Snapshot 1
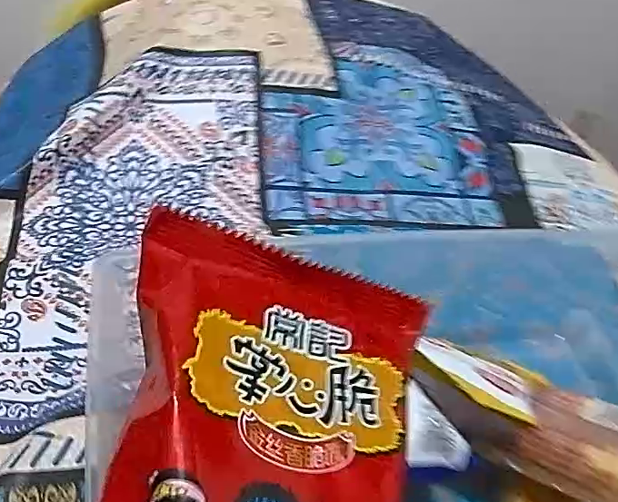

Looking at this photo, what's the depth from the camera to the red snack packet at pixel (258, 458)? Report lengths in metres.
Approximately 0.126m.
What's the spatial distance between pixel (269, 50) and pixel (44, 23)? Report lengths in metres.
Approximately 0.985m.
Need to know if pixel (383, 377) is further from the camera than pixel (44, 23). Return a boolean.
False
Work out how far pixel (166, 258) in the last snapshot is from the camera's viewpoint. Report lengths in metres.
Approximately 0.146m.
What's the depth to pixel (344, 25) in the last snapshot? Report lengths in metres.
Approximately 0.516m.
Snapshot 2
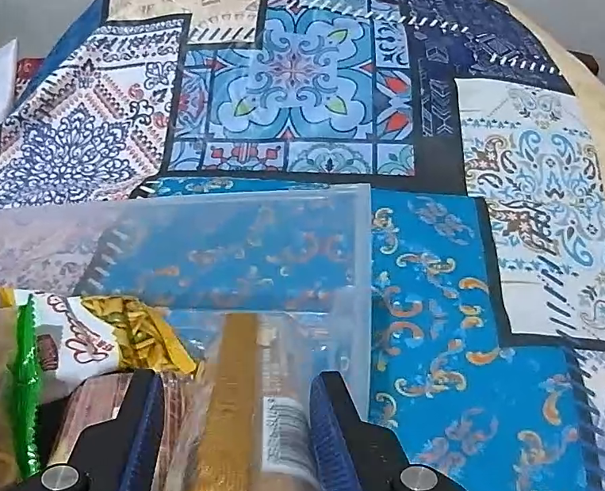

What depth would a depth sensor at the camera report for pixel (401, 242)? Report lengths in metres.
Approximately 0.262m.
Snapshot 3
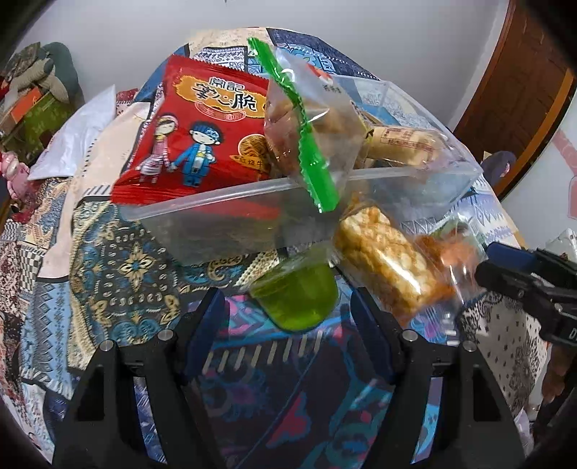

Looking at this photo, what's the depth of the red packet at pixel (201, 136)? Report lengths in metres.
Approximately 0.100m.
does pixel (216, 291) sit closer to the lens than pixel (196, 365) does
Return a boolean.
False
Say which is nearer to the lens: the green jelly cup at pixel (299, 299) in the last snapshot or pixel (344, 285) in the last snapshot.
The green jelly cup at pixel (299, 299) in the last snapshot.
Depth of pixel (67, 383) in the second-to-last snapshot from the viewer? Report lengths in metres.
Approximately 0.161m.
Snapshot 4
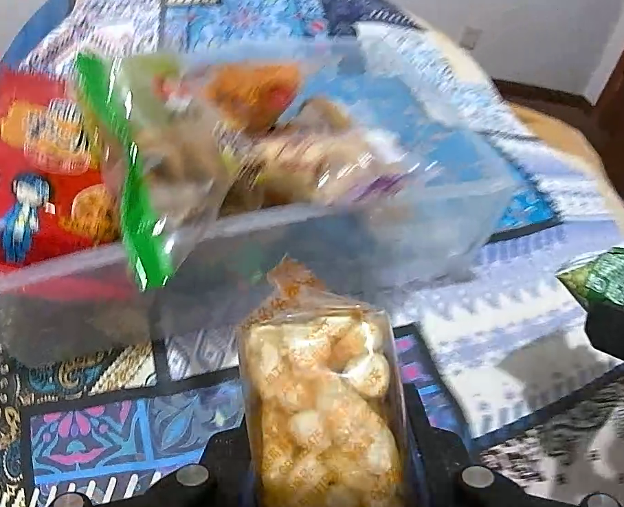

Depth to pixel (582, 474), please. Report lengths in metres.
Approximately 0.160m.
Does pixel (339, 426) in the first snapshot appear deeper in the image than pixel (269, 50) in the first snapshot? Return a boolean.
False
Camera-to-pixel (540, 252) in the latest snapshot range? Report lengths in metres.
Approximately 0.257m.
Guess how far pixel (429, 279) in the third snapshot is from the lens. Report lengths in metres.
Approximately 0.108m.
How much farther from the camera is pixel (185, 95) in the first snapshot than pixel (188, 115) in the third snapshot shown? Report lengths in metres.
0.315m.
